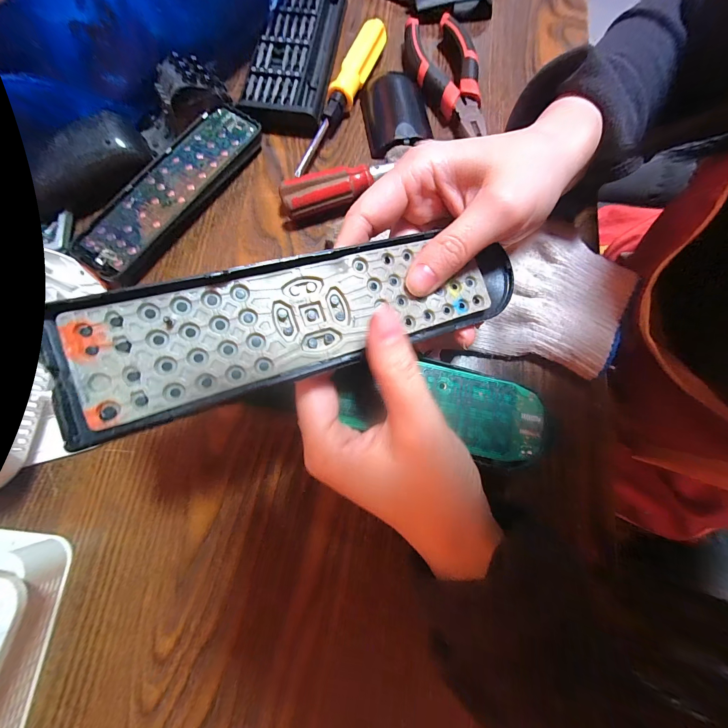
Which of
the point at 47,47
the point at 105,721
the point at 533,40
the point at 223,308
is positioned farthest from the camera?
the point at 533,40

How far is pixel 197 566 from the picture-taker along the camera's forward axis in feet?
0.567

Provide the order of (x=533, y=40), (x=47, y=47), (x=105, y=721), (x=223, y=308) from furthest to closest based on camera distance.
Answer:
(x=533, y=40), (x=47, y=47), (x=105, y=721), (x=223, y=308)

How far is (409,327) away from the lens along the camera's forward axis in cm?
14.2

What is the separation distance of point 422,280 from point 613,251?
336mm

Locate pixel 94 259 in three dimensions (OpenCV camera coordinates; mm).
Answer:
(-176, -69, 203)

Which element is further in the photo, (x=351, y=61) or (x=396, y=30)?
(x=396, y=30)

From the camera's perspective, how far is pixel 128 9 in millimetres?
207

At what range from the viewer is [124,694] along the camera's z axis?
15.7cm

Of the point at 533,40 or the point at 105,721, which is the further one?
the point at 533,40

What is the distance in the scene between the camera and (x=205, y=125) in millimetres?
231

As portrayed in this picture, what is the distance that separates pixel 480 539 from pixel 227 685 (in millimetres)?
152

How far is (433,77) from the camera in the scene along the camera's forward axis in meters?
0.242

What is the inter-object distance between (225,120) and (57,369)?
226 mm

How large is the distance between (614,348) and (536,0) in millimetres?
331

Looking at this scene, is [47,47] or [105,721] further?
[47,47]

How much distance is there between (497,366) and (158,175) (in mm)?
269

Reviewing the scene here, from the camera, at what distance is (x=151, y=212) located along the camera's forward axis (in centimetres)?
21.2

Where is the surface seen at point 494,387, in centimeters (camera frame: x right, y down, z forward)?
(6.8, 1.2, 16.2)

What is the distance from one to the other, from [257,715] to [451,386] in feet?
0.627

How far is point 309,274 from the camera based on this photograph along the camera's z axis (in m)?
0.131

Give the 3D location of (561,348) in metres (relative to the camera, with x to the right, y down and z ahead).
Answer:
(0.122, -0.010, 0.192)

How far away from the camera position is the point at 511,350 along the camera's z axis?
200 millimetres
